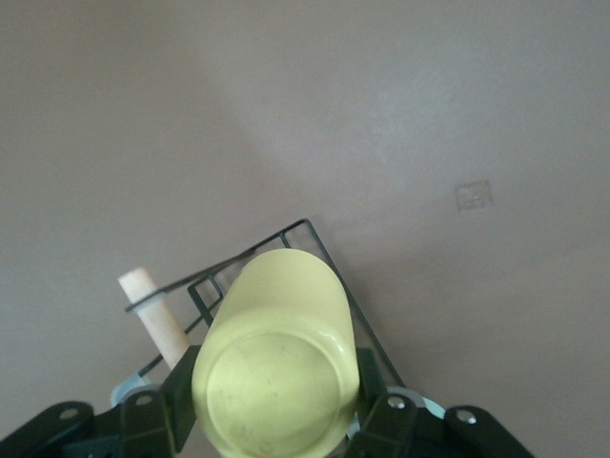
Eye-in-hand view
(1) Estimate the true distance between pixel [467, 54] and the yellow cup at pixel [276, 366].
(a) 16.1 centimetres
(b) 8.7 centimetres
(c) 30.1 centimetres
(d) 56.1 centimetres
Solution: (c)
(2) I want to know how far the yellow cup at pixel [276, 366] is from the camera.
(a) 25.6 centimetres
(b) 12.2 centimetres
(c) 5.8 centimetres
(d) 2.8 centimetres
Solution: (b)
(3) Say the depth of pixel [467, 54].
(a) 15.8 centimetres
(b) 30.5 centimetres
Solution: (b)
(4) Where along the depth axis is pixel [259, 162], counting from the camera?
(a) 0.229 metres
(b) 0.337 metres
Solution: (b)
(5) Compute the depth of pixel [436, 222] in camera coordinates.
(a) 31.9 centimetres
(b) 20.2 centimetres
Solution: (a)
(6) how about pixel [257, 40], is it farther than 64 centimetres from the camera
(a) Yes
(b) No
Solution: (b)
